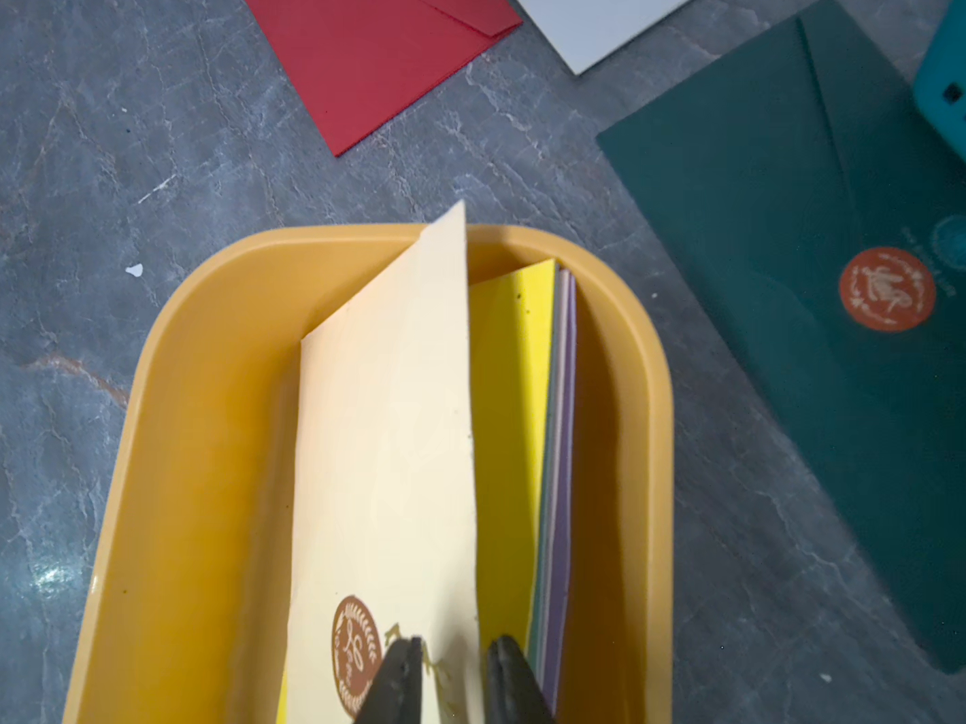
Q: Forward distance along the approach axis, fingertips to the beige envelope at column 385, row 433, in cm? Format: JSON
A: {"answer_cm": 6.1}
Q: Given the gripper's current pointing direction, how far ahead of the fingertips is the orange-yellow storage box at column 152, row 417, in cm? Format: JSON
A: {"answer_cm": 7.2}
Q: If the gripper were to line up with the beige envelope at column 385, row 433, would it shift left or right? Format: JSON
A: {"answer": "left"}
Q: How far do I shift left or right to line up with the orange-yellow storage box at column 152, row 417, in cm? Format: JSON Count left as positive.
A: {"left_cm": 10.2}
